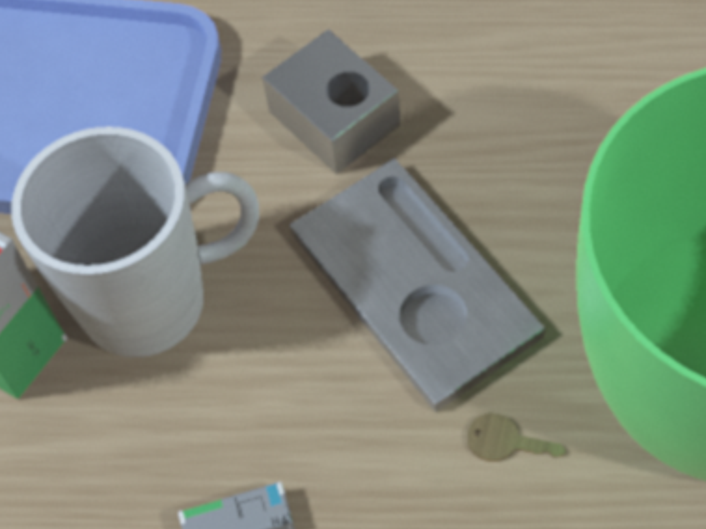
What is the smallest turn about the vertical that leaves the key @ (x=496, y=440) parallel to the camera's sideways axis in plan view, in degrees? 2 deg.
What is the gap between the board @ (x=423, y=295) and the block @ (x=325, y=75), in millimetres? 17 mm.
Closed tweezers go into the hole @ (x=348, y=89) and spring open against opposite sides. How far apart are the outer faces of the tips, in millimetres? 25 mm.
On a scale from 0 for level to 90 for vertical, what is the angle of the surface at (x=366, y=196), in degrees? 0 deg.
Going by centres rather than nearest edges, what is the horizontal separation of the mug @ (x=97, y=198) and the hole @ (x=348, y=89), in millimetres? 162 mm.
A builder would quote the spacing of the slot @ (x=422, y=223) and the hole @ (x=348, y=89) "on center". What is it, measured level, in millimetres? 86 mm.
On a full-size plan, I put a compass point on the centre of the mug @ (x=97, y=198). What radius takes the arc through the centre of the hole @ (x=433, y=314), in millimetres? 162 mm.
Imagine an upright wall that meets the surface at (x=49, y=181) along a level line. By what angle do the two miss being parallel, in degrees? 2 deg.
